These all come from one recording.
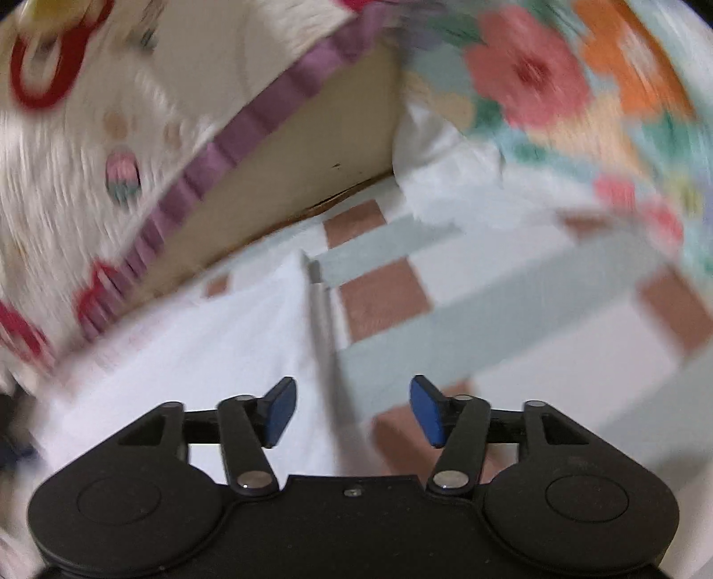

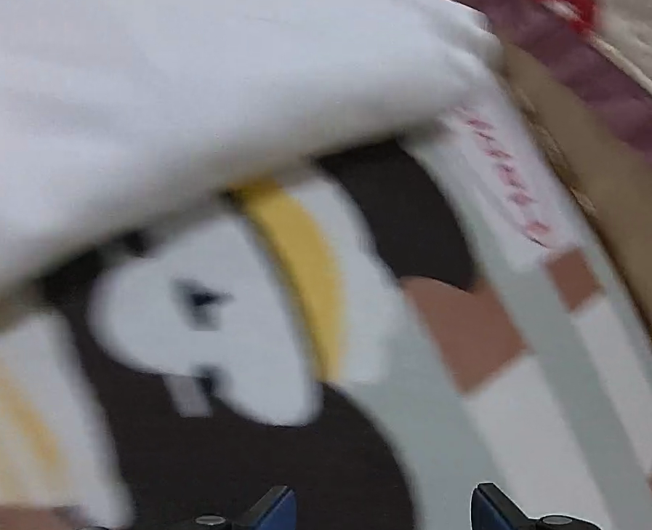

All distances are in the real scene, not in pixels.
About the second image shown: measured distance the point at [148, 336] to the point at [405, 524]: 15.1 cm.
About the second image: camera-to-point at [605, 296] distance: 40.5 cm.
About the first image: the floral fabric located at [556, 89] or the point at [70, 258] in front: The floral fabric located at [556, 89].
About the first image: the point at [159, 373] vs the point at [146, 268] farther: The point at [146, 268].
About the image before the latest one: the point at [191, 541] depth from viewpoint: 3.5 cm.
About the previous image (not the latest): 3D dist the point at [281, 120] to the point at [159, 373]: 31.4 cm.
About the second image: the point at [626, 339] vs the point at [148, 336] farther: The point at [626, 339].
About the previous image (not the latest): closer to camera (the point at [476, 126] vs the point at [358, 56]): The point at [358, 56].
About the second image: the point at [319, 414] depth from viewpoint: 24.7 cm.
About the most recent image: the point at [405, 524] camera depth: 24.0 cm.
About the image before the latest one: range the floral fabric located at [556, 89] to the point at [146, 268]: 61.6 cm.
